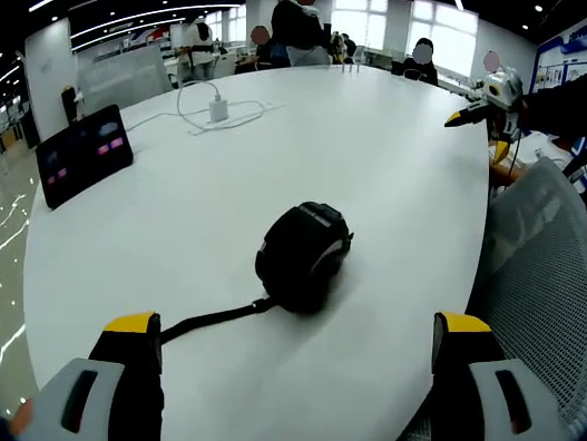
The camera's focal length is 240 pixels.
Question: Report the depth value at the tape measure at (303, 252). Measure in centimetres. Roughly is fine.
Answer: 17 centimetres

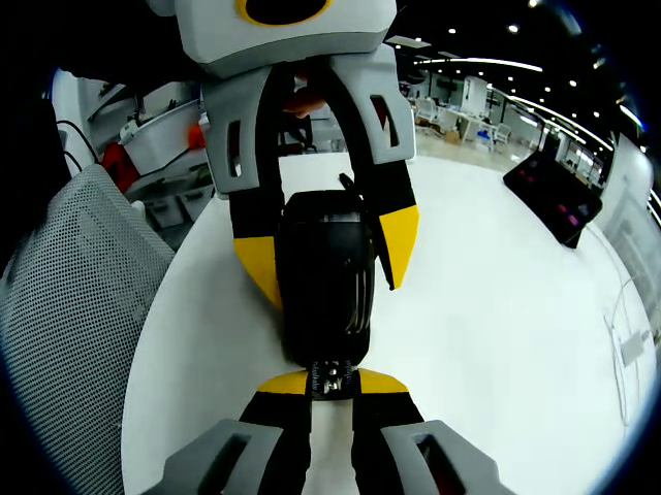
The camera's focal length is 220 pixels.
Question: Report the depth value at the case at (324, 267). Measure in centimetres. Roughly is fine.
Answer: 9 centimetres

